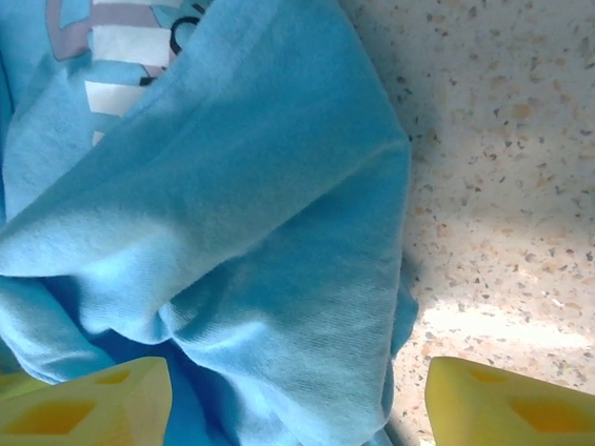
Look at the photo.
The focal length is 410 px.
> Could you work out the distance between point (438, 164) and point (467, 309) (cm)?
4.9
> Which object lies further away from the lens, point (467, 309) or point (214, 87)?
point (467, 309)
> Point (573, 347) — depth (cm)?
12.4
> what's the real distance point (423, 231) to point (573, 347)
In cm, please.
5.6
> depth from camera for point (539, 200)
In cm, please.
11.7
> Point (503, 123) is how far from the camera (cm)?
11.5
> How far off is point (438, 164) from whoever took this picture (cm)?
12.6
